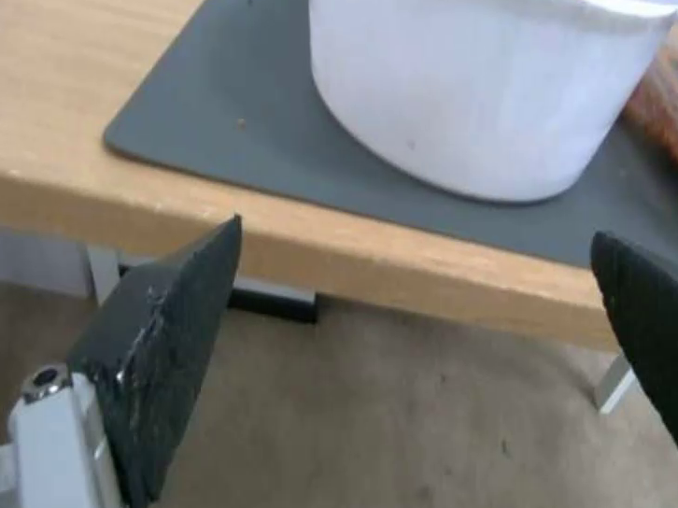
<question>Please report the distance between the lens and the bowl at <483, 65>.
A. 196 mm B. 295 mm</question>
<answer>A.</answer>
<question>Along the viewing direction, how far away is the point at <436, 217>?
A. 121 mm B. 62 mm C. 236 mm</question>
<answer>C.</answer>
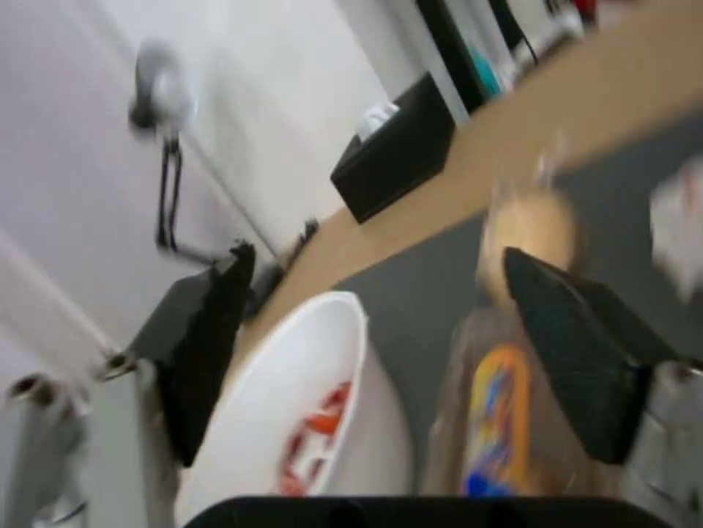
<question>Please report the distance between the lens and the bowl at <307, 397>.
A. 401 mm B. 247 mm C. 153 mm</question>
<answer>A.</answer>
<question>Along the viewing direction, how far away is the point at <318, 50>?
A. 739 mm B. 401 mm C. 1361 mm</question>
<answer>A.</answer>
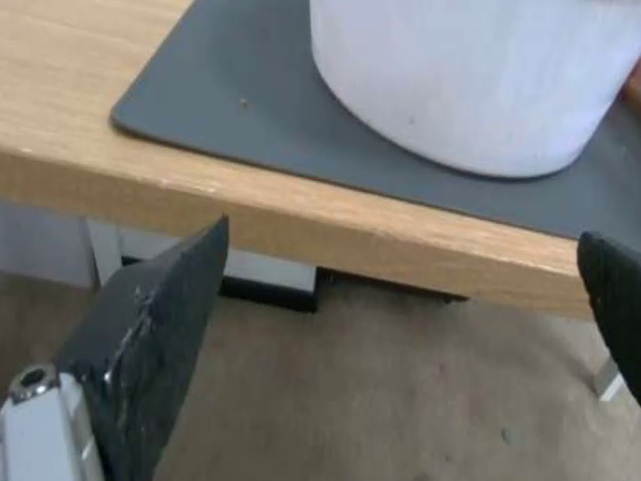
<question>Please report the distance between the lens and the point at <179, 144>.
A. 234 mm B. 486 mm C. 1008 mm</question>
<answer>A.</answer>
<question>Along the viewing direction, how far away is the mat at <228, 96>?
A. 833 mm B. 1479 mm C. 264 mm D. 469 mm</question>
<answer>C.</answer>
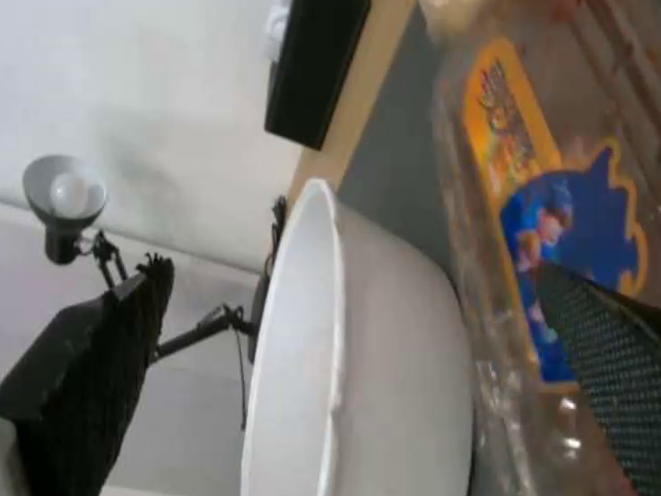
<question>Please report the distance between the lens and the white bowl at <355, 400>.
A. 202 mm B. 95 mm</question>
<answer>A.</answer>
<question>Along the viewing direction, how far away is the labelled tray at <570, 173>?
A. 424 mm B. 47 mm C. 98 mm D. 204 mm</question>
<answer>D.</answer>
